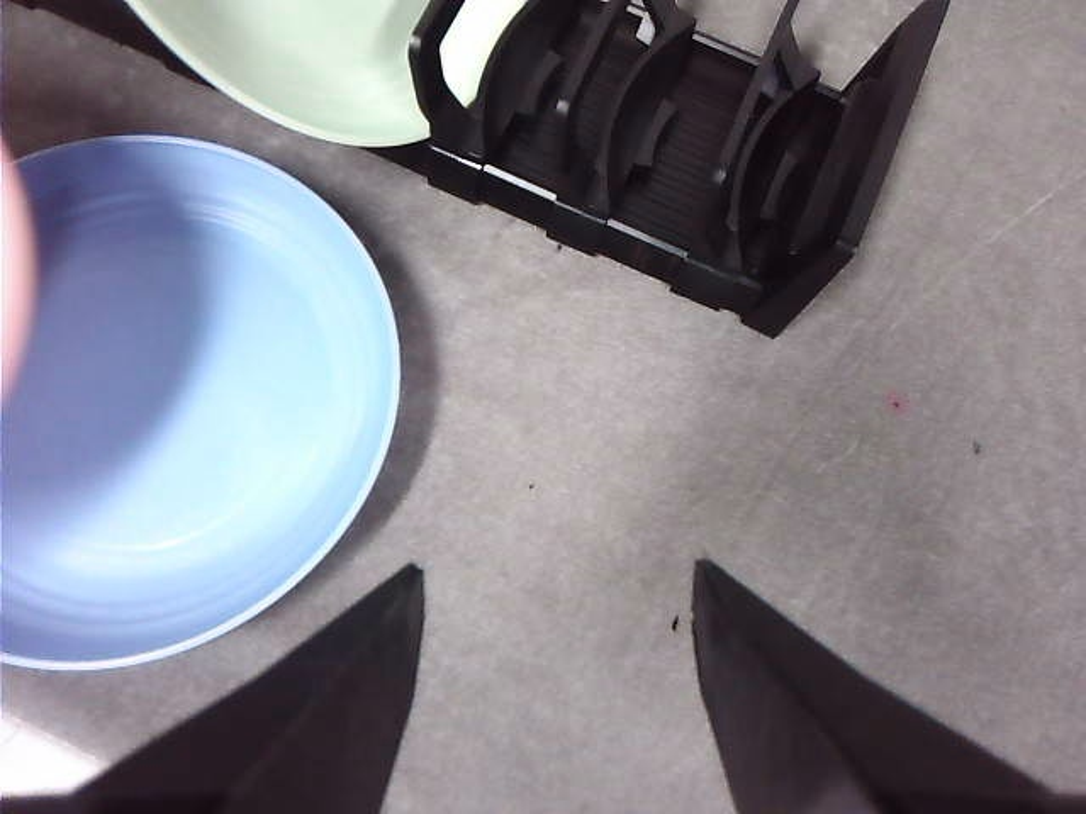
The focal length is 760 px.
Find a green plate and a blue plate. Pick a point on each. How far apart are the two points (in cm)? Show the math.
Green plate: pixel (291, 58), depth ≈ 29.0 cm
Blue plate: pixel (172, 390), depth ≈ 29.6 cm
Gap across the image ≈ 13.4 cm
Depth gap = 29.6 − 29.0 = 0.6 cm
Straight-line distance = √(gap across the image² + depth gap²) = √(13.4² + 0.6²) = 13.4 cm
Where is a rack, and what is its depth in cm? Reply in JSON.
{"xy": [679, 170], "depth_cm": 33.6}
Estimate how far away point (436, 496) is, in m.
0.300
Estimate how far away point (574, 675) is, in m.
0.286
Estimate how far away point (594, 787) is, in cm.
27.6
